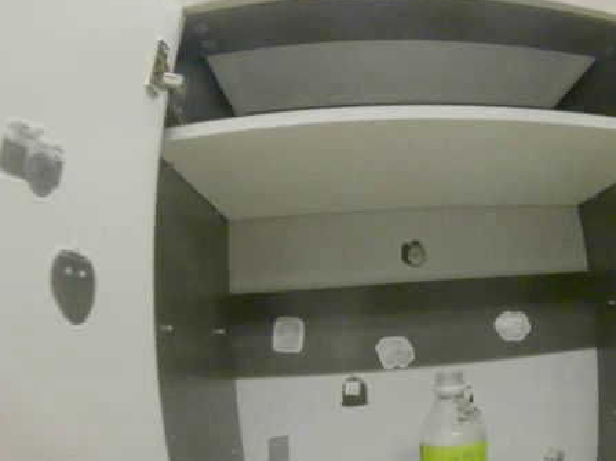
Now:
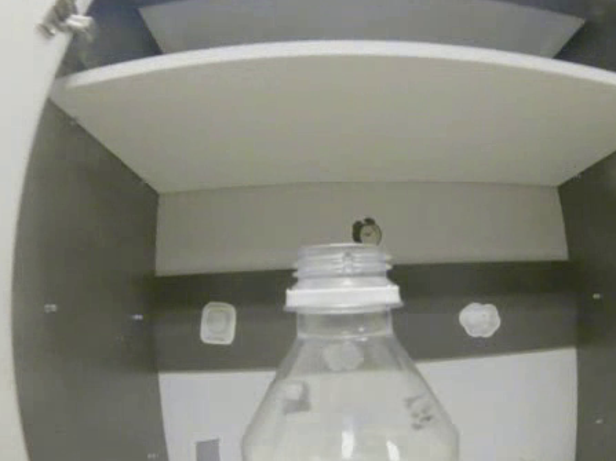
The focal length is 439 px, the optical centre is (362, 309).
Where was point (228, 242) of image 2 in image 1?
[294, 264]
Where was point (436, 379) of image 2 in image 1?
[476, 378]
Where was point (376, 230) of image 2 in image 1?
[422, 251]
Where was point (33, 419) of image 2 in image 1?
[163, 418]
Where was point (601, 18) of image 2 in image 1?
[610, 55]
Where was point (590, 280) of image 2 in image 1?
[606, 288]
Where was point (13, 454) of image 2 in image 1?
[154, 446]
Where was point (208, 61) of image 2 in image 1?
[292, 122]
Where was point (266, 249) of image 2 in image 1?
[328, 269]
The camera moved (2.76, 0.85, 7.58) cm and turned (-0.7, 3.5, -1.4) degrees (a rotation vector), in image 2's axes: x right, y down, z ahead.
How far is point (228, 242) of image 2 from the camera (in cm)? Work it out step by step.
Match in image 1: (294, 264)
Lens distortion: too large to triangulate
Depth by eye ≈ 42.9 cm
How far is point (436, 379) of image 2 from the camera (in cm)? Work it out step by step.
Match in image 1: (476, 378)
Lens distortion: too large to triangulate
Depth by eye ≈ 44.0 cm
